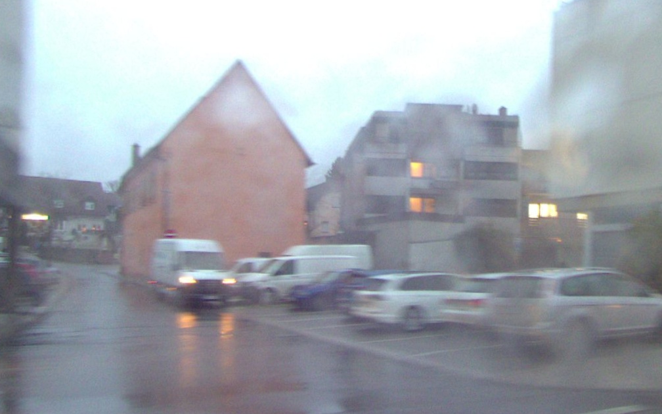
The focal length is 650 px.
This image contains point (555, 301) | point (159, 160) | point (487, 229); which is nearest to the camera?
point (555, 301)

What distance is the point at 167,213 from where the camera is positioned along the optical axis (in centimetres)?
3511

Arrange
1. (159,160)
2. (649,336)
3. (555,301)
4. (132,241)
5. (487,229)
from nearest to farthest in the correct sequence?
(555,301) < (649,336) < (487,229) < (159,160) < (132,241)

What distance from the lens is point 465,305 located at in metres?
14.1

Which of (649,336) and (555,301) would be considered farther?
(649,336)

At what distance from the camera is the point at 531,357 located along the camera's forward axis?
34.4 ft

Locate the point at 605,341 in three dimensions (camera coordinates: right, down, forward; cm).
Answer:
(543, 255, 1237)

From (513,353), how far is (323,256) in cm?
1618

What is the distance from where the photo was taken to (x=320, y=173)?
4485 cm

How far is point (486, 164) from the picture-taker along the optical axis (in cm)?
5211

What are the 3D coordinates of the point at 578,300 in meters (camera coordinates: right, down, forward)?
(4.54, 1.64, 11.53)

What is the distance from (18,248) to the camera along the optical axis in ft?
58.1

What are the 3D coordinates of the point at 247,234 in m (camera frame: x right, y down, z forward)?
(-4.69, 1.53, 37.14)

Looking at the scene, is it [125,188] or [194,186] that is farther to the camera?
[125,188]

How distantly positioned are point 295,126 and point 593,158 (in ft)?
63.3

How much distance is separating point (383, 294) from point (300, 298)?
7.85 meters

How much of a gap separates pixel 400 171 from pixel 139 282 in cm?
2228

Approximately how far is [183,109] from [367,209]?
789 inches

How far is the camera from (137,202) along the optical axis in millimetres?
42386

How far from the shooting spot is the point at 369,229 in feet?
133

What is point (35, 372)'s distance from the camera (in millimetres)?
9167

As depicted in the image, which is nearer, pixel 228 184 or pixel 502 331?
pixel 502 331

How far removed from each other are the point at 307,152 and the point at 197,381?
560 inches
